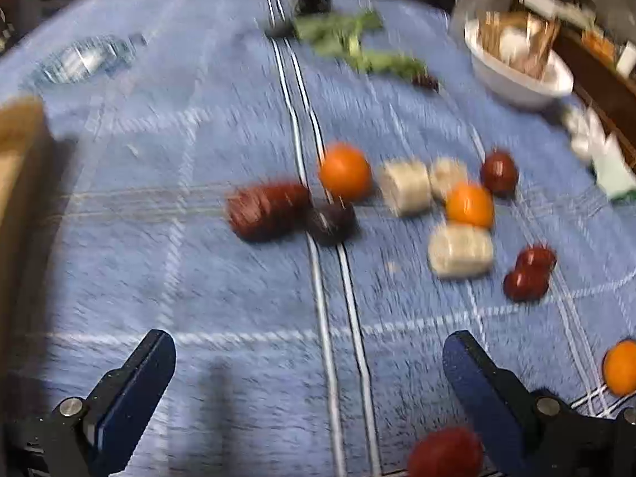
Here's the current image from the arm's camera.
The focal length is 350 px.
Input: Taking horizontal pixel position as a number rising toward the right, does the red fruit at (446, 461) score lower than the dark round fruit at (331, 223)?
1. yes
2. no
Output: 2
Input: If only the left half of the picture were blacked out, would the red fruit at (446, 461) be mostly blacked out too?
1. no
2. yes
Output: 1
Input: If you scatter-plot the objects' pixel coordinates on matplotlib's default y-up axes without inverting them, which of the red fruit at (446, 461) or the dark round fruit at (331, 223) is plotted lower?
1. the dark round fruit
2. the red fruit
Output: 1
